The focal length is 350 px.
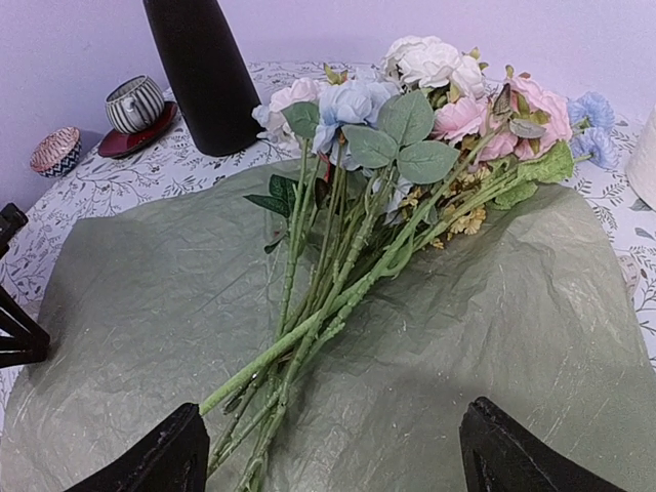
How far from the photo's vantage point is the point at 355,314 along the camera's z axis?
9.21 inches

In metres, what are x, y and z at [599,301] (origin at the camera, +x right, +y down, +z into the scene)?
(0.189, 0.041, 0.191)

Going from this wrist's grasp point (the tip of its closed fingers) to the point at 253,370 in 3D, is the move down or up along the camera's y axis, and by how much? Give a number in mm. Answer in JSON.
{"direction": "down", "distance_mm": 21}

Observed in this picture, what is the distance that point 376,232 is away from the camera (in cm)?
24.7

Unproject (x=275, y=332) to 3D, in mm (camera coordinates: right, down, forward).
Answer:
(-38, 63, 239)

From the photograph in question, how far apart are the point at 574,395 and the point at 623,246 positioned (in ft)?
0.481

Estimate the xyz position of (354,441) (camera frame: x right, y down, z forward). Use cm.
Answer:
(1.4, 11.5, 18.1)

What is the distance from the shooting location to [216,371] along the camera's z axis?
225 millimetres

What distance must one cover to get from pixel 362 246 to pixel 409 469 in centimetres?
14.0

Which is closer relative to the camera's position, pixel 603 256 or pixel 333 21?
pixel 603 256

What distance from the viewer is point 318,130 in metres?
0.260

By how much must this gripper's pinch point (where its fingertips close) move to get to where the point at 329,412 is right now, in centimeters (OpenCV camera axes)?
(-0.1, 4.8, 9.8)

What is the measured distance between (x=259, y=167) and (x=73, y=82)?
520 mm

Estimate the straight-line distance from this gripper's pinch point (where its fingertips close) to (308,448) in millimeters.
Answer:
114

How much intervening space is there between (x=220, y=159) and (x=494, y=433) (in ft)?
1.332

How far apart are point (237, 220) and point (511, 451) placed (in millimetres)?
291

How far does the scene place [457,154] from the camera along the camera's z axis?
0.210 metres

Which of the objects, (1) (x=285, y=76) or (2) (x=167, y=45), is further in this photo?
(1) (x=285, y=76)

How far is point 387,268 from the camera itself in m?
0.212

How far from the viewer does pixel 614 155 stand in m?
0.263

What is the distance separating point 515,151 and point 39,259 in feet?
1.856

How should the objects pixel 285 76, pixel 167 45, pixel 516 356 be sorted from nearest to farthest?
pixel 516 356, pixel 167 45, pixel 285 76

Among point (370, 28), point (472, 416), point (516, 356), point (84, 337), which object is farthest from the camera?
point (370, 28)

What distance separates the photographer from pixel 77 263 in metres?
0.321

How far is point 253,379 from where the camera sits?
0.641 feet

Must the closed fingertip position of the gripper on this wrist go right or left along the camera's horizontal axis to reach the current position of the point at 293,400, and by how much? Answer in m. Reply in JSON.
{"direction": "left", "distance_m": 0.024}

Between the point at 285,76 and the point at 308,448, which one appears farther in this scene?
the point at 285,76
